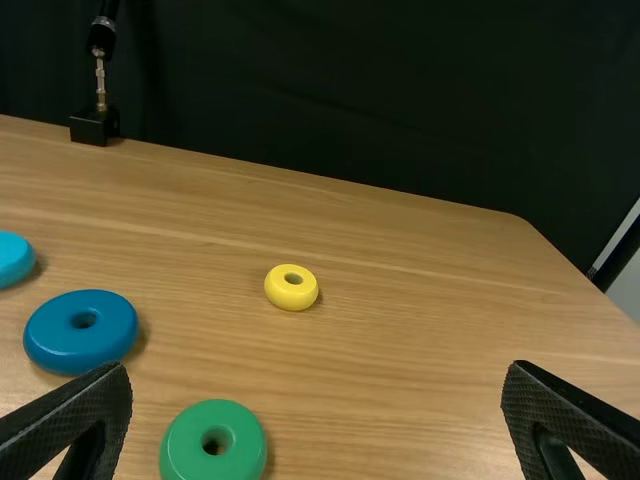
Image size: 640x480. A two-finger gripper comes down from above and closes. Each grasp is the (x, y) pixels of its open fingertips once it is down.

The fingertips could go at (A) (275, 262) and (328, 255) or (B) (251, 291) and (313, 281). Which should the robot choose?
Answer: B

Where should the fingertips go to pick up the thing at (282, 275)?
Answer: [[252, 283], [326, 302]]

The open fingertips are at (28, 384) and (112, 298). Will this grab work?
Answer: Yes

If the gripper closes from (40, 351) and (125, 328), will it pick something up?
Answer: No

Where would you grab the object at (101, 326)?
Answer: [[4, 354], [153, 326]]

